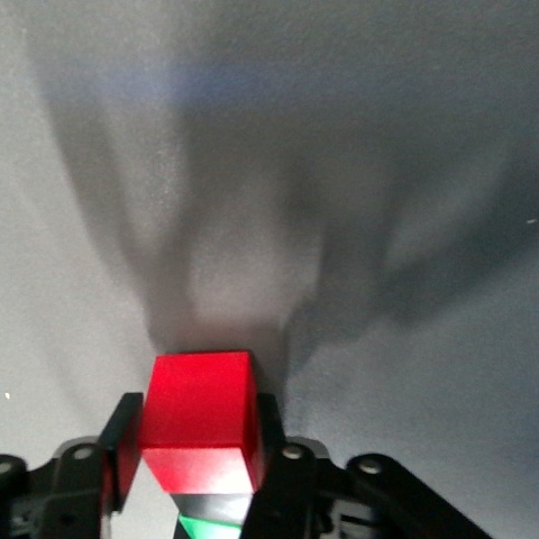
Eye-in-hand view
Question: What gripper opening do I need for the red cube at x=200, y=442 in centimetres?
Answer: 3.7

Question: Work out how far the red cube at x=200, y=442 is from the camera's viewpoint. I need it in centimetres.
Answer: 12.5

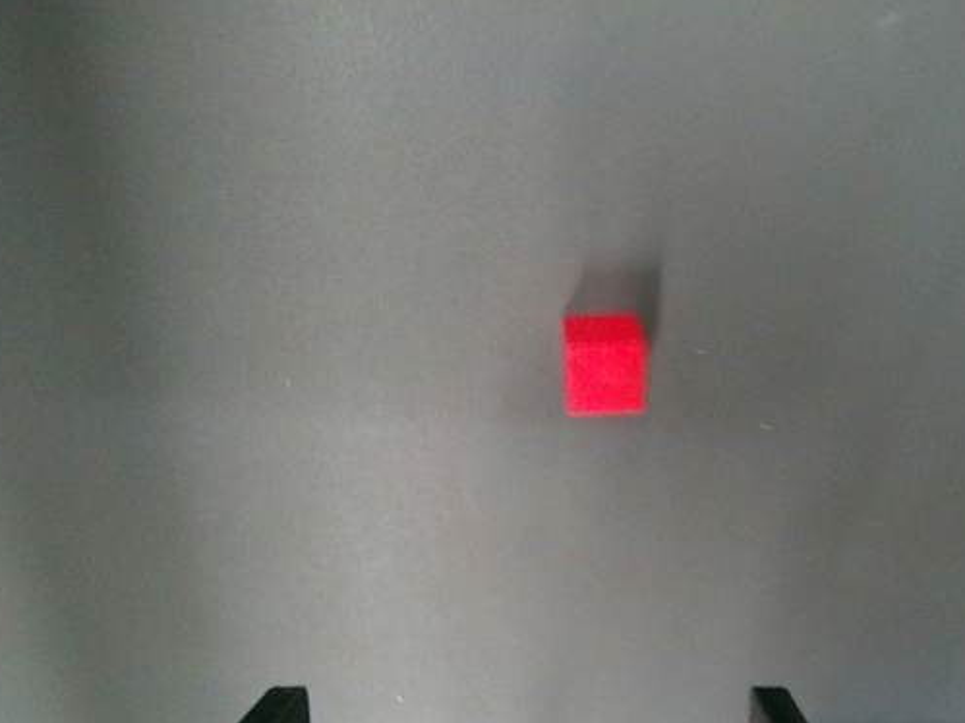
Question: Work out how far the red cube at x=604, y=347 is from the camera's viewpoint. I need it in centimetres.
Answer: 32.2

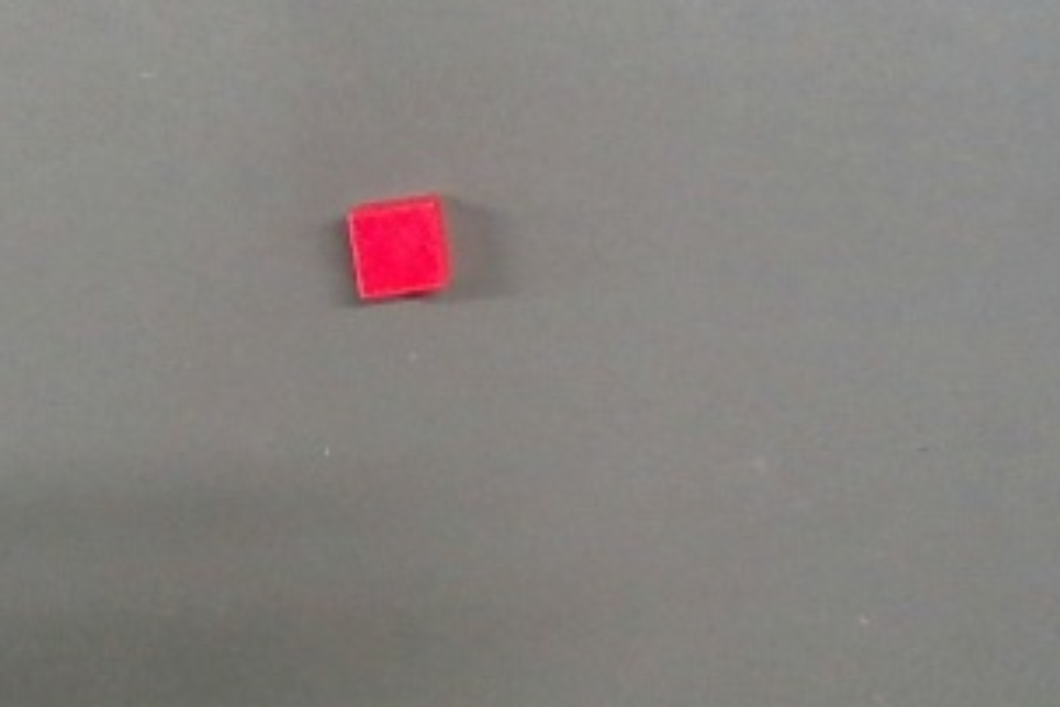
Question: Work out how far the red cube at x=397, y=236 is from the camera's viewpoint. I need it in centimetres.
Answer: 57.5

